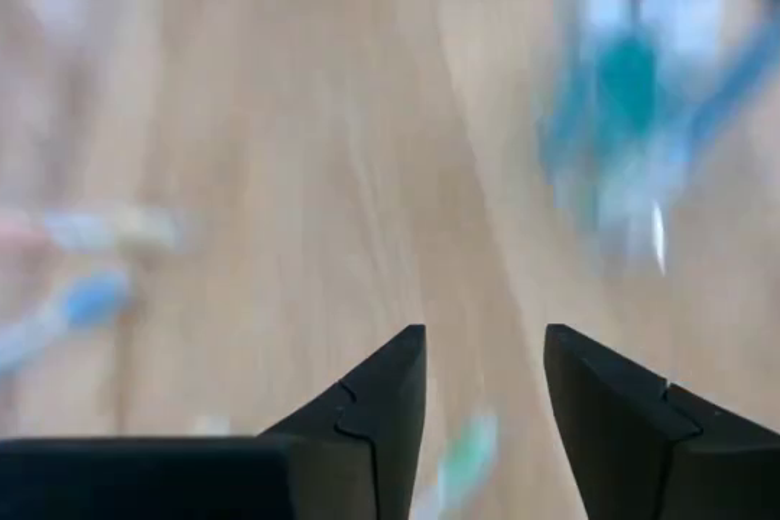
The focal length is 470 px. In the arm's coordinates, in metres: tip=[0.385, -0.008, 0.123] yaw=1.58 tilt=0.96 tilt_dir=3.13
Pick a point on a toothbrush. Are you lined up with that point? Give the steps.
Toothbrush: at (464, 468)
Going straight down, the gripper lands at: (457, 454)
Gap right in the picture: about 0.003 m
Gap up in the picture: about -0.006 m
Picture right, in the arm's axes = (cos(yaw), sin(yaw)) = (cos(1.58), sin(1.58)) = (-0.009, 1.000)
Picture up, in the arm's axes = (-sin(yaw), cos(yaw)) = (-1.000, -0.009)
Move = gap right * picture right + gap up * picture up = 0.003 * (-0.009, 1.000) + (-0.006) * (-1.000, -0.009) = (0.006, 0.003) m
Target = tip + move = (0.385, -0.008) + (0.006, 0.003) = (0.391, -0.005) m
Distance to move = sqrt(0.006^2 + 0.003^2) = 0.007 m
Lined up (within 0.02 m)? 0.007 < 0.02, so yes
